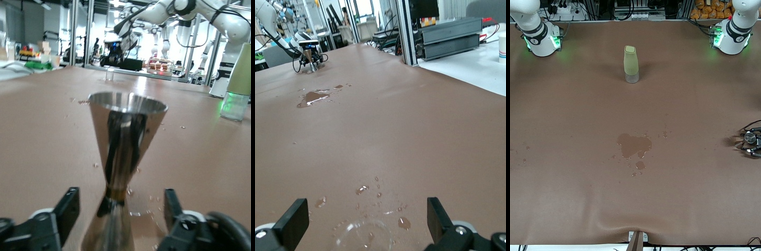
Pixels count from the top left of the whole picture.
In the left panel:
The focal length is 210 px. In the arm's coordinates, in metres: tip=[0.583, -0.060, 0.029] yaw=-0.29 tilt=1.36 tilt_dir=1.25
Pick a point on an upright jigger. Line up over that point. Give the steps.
Upright jigger: at (125, 154)
Spot straight below the gripper: (117, 233)
Error right in the image ≈ -0.002 m
Error up in the image ≈ -0.029 m, ignoring height (the point only appears above the landing spot because of the viewpoint)
Image right, in the arm's axes = (cos(yaw), sin(yaw)) = (cos(-0.29), sin(-0.29)) = (0.958, -0.286)
Image up, in the arm's axes = (-sin(yaw), cos(yaw)) = (0.286, 0.958)
Move = error right * image right + error up * image up = -0.002 * (0.958, -0.286) + (-0.029) * (0.286, 0.958) = (-0.010, -0.027) m
Goal = tip + move = (0.583, -0.060) + (-0.010, -0.027) = (0.573, -0.087) m
Distance to move = sqrt((-0.010)^2 + (-0.027)^2) = 0.029 m
Lined up already (within 0.02 m)? 0.029 >= 0.02, so no
